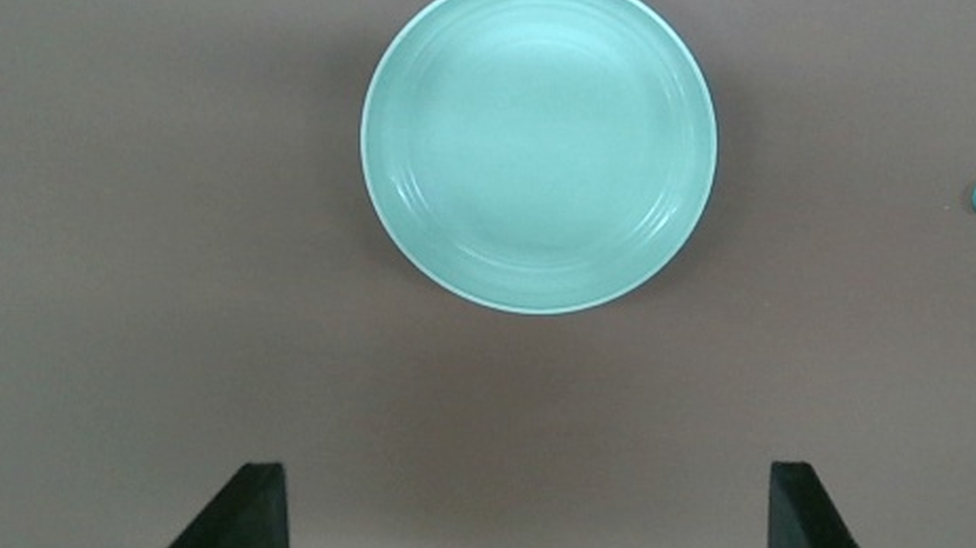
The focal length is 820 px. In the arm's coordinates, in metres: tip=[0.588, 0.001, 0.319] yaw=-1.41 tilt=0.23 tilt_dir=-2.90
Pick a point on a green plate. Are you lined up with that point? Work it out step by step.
Green plate: at (540, 121)
Going straight down, the gripper lands at: (551, 109)
Gap right in the picture ≈ -0.006 m
Gap up in the picture ≈ -0.007 m
Picture right, in the arm's axes = (cos(yaw), sin(yaw)) = (cos(-1.41), sin(-1.41)) = (0.160, -0.987)
Picture up, in the arm's axes = (-sin(yaw), cos(yaw)) = (0.987, 0.160)
Move = gap right · picture right + gap up · picture up = -0.006 · (0.160, -0.987) + (-0.007) · (0.987, 0.160) = (-0.008, 0.005) m
Target = tip + move = (0.588, 0.001) + (-0.008, 0.005) = (0.580, 0.006) m
Length of the move = √((-0.008)² + 0.005²) = 0.009 m
Lined up (within 0.02 m)? 0.009 < 0.02, so yes
